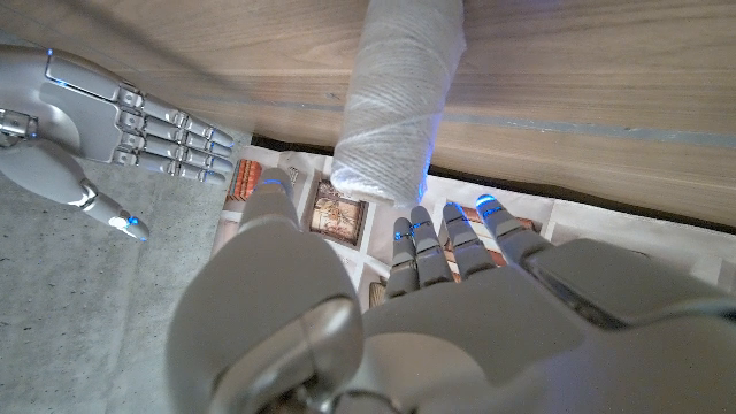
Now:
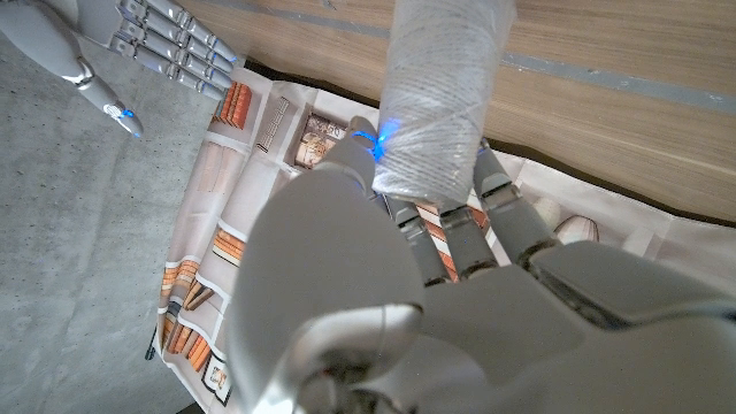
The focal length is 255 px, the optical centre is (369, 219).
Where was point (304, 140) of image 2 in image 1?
[317, 206]
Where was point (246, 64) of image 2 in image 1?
[253, 141]
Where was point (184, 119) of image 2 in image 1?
[200, 200]
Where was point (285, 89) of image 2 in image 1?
[293, 158]
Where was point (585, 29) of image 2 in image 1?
[621, 98]
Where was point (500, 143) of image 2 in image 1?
[521, 183]
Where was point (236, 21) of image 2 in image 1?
[242, 111]
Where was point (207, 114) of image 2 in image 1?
[221, 192]
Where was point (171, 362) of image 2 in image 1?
out of view
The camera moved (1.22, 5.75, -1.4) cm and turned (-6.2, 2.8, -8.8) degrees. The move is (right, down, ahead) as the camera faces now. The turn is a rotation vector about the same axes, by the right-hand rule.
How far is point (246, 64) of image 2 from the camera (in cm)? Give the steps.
Same point in image 1: (253, 141)
Lens distortion: small, but non-square pixels can throw off triangulation
Estimated depth ≈ 78.1 cm
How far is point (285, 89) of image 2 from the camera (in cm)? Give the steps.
Same point in image 1: (293, 158)
Lens distortion: small, but non-square pixels can throw off triangulation
Estimated depth ≈ 65.4 cm
